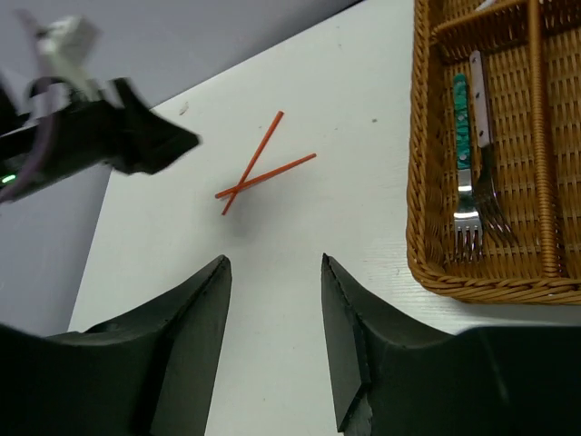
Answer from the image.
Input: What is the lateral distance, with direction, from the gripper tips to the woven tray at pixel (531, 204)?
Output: I'd say 21.9cm right.
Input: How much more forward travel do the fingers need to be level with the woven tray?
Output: 13.0cm more.
